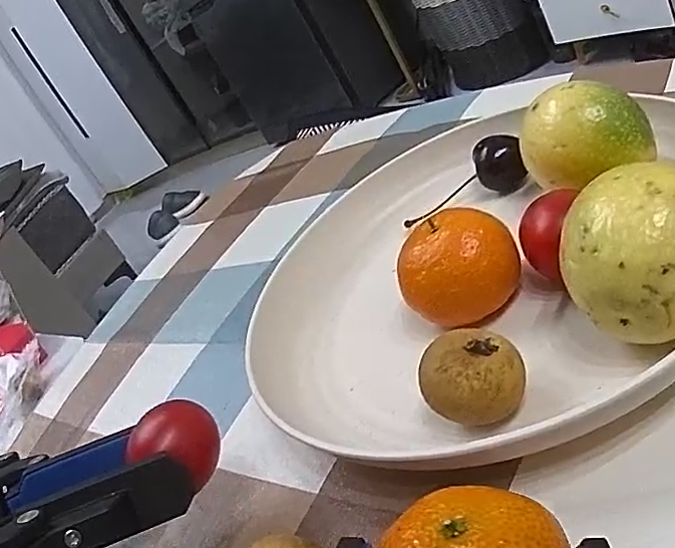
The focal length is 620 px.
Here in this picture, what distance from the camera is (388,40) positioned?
2.024 meters

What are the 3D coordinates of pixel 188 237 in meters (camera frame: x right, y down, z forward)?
(-0.124, -0.033, 0.500)

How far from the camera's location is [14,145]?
320.0 cm

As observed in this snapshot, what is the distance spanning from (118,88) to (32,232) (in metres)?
1.509

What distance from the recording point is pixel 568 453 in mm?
155

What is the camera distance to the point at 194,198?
7.922 feet

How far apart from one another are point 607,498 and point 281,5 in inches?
84.07

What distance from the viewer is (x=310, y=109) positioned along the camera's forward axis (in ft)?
7.492

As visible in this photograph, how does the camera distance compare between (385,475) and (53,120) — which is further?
(53,120)

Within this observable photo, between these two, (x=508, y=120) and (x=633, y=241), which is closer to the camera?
(x=633, y=241)

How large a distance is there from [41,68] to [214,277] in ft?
11.155

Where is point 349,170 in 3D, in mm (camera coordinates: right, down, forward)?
(6, -71, 418)

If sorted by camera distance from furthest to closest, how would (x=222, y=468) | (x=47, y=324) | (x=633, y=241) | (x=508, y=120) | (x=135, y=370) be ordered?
1. (x=47, y=324)
2. (x=135, y=370)
3. (x=508, y=120)
4. (x=222, y=468)
5. (x=633, y=241)

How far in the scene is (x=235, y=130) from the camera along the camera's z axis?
277.4cm

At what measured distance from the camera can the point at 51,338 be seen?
85.3 cm

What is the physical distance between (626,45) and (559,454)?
177.9 cm

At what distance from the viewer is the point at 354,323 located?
25.4cm

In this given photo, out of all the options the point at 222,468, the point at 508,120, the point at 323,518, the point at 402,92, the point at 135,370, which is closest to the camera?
the point at 323,518

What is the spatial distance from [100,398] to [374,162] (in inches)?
9.03

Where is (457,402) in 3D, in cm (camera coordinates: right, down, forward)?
(3.3, 3.5, 16.4)

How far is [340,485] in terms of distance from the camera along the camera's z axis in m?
0.194

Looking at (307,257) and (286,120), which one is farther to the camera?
(286,120)

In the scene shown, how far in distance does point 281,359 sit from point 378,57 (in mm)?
2087
